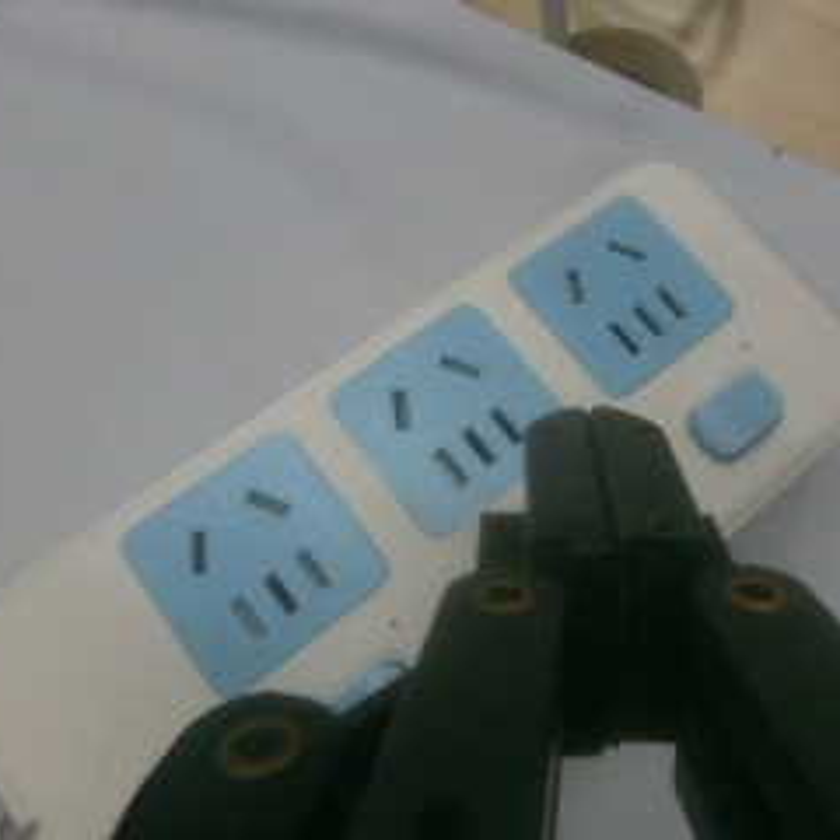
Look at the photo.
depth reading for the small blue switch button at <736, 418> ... 14 centimetres
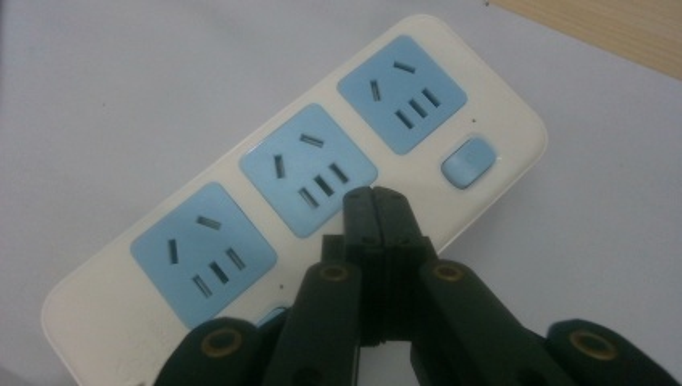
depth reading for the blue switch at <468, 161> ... 12 centimetres
